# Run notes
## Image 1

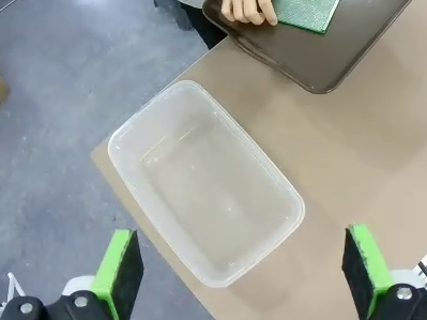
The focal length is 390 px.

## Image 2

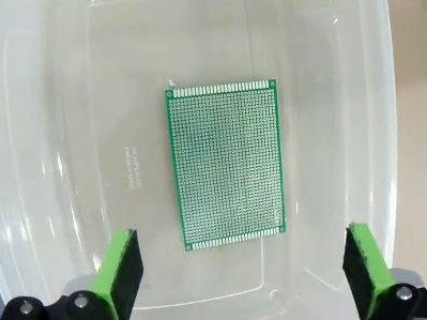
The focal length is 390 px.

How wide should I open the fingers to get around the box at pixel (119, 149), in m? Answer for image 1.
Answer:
0.215
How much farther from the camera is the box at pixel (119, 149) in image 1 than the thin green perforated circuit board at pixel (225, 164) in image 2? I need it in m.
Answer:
0.400
